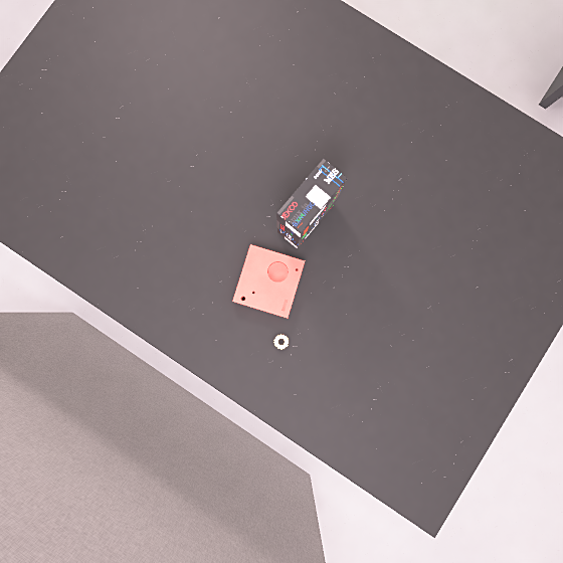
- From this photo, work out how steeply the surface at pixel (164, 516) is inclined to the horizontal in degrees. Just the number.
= 90
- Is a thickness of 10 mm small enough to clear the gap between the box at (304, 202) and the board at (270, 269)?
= yes
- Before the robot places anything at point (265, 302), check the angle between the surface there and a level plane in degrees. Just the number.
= 0
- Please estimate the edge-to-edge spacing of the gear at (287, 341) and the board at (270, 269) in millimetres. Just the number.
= 31
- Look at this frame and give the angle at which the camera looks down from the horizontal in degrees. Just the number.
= 85
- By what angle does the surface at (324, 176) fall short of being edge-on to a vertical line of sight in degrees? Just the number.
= 90
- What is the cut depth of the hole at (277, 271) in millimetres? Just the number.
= 13
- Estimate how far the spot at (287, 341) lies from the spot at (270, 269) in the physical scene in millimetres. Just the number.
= 133
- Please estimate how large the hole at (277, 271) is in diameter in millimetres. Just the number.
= 38
